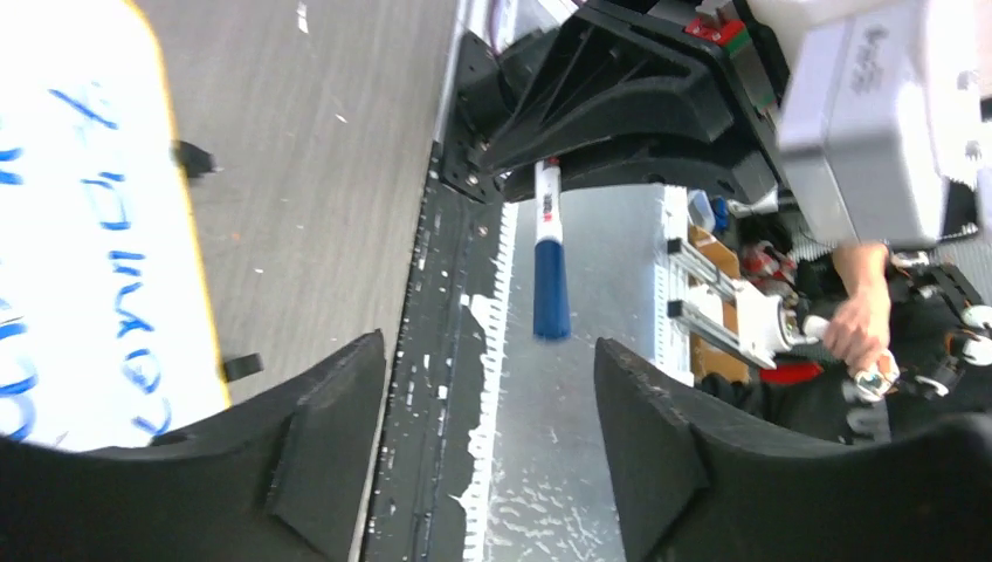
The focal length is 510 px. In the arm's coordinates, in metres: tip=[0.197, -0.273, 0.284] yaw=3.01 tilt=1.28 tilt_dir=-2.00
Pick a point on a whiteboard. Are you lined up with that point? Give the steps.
Whiteboard: pixel (111, 379)
Spot straight below the gripper: (213, 394)
Gap right in the picture ≈ -0.069 m
Gap up in the picture ≈ -0.003 m
Picture right, in the arm's axes = (cos(yaw), sin(yaw)) = (cos(3.01), sin(3.01)) = (-0.991, 0.131)
Picture up, in the arm's axes = (-sin(yaw), cos(yaw)) = (-0.131, -0.991)
Move = gap right × picture right + gap up × picture up = -0.069 × (-0.991, 0.131) + (-0.003) × (-0.131, -0.991) = (0.069, -0.006) m
New position = tip + move = (0.197, -0.273) + (0.069, -0.006) = (0.266, -0.279) m
Length of the move = √(0.069² + (-0.006)²) = 0.069 m
Lined up (within 0.02 m)? 0.069 ≥ 0.02, so no
